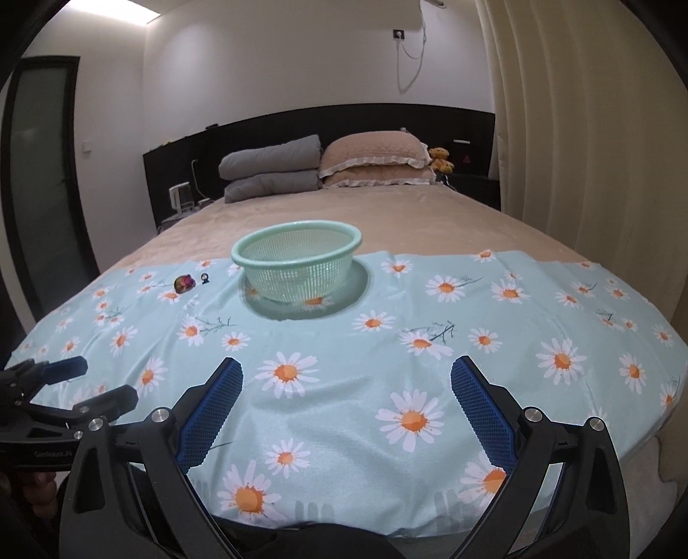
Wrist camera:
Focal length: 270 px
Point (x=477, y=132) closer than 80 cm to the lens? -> Nope
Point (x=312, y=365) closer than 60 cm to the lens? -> Yep
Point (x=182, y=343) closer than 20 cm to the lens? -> Nope
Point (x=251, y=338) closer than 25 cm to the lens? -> Nope
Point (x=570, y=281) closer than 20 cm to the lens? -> Nope
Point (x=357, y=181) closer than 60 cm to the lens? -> Nope
